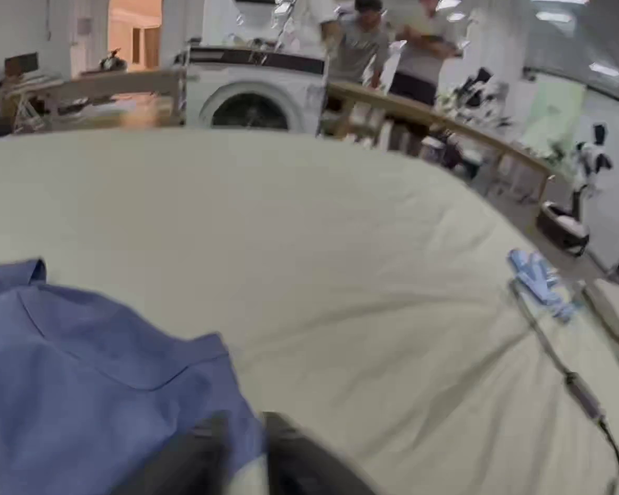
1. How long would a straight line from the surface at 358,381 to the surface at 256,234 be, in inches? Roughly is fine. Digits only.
8
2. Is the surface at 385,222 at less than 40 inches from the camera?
yep
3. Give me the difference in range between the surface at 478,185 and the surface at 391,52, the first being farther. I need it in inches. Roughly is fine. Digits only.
62
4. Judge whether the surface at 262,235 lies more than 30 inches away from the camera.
nope
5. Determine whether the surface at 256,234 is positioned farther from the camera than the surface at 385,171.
nope
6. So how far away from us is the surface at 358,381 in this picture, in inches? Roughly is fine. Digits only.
8
